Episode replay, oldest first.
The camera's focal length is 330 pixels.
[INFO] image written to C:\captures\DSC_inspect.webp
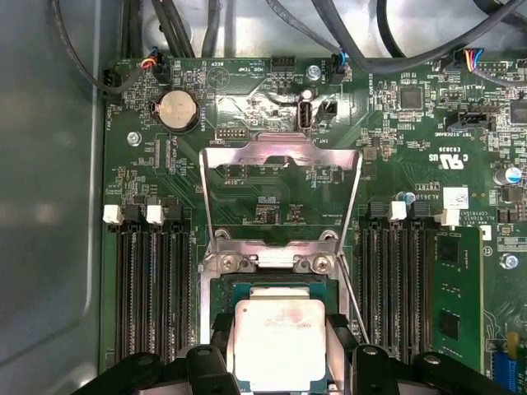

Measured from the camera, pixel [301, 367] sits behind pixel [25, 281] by three centimetres.
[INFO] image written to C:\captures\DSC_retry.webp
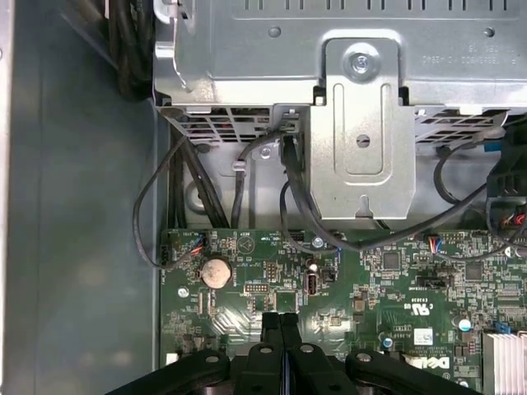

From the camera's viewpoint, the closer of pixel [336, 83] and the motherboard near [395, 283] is pixel [336, 83].
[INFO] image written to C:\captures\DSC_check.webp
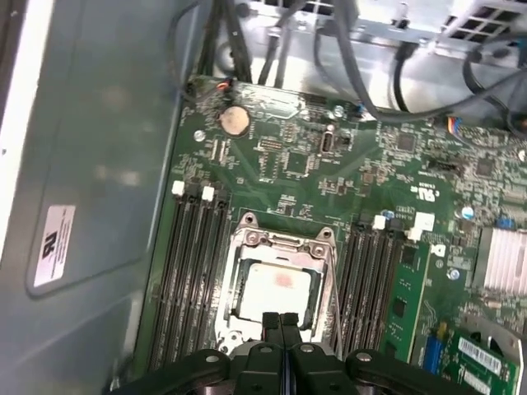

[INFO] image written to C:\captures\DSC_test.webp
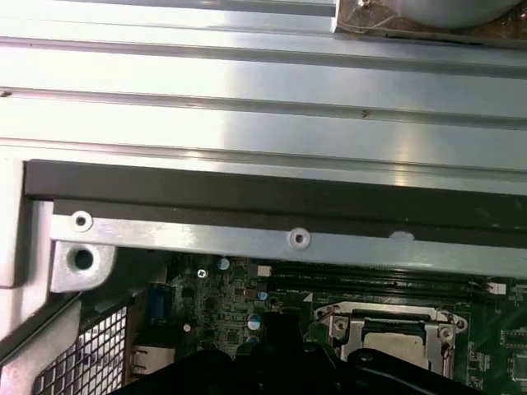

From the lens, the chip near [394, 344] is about twenty-one centimetres away.
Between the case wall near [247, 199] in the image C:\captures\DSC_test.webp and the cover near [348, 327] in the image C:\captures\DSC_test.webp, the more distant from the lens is the cover.
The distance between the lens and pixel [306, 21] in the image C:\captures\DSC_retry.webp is fifteen centimetres.
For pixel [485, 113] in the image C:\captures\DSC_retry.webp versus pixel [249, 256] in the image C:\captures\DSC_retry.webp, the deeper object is pixel [249, 256] in the image C:\captures\DSC_retry.webp.
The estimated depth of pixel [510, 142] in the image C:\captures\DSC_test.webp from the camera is twenty-five centimetres.
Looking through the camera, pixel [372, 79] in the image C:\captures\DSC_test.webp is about twenty-five centimetres away.
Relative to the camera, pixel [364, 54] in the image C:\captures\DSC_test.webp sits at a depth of twenty-five centimetres.
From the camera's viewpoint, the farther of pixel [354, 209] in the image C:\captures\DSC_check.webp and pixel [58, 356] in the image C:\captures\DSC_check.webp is pixel [354, 209] in the image C:\captures\DSC_check.webp.
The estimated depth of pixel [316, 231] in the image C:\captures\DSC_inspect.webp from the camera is seventeen centimetres.
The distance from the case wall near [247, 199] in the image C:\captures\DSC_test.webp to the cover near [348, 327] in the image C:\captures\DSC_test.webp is eighteen centimetres.
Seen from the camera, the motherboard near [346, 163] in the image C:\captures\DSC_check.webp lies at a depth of twenty-three centimetres.
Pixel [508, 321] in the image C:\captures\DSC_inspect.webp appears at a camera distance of seventeen centimetres.
